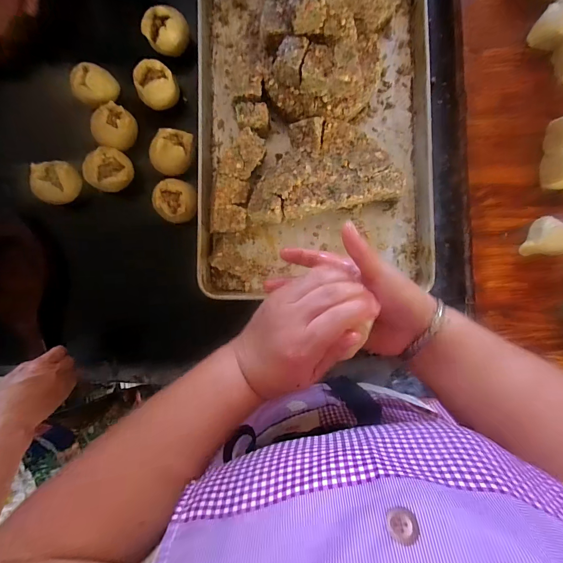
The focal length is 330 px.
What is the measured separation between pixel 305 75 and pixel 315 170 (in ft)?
0.478

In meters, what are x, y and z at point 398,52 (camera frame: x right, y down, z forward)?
(0.222, -0.433, 0.593)

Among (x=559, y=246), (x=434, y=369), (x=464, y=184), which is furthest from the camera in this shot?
(x=464, y=184)

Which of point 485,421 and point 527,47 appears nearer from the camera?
point 485,421

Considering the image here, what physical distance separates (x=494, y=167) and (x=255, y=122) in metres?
0.433

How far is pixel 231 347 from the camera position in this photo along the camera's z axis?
12.45 inches

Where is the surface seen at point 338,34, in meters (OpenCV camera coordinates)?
(0.093, -0.400, 0.509)

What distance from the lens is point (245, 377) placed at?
295 mm

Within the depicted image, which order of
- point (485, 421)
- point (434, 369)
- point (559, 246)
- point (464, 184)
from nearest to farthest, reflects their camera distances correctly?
point (485, 421) → point (434, 369) → point (559, 246) → point (464, 184)

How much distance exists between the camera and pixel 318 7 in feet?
1.525

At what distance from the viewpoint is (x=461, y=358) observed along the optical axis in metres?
0.286

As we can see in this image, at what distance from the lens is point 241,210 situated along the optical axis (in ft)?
1.842

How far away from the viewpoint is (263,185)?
55.6 cm

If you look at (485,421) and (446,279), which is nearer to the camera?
(485,421)

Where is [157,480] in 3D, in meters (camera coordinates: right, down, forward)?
(-0.096, 0.154, 0.266)

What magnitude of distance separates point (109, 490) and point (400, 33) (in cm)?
79.3

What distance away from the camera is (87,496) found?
25.2 centimetres

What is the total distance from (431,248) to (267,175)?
307mm

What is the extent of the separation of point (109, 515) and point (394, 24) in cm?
81.4

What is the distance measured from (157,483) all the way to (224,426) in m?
0.063

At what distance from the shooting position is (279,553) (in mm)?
177

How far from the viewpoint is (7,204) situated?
612 mm

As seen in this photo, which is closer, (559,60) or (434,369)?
(434,369)
